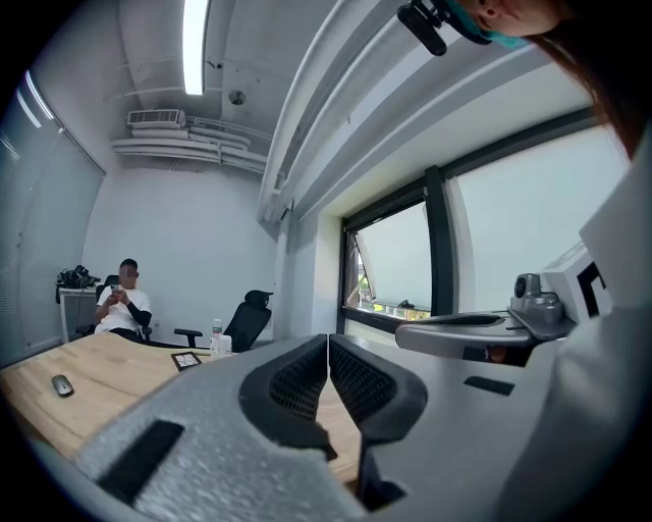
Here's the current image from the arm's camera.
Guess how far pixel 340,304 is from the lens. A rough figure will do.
137 cm.
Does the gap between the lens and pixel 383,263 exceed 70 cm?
Yes.
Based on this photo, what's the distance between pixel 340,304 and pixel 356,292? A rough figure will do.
19 cm.
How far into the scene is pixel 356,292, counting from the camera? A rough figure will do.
144 cm.
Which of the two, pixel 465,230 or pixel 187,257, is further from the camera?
Pixel 187,257.
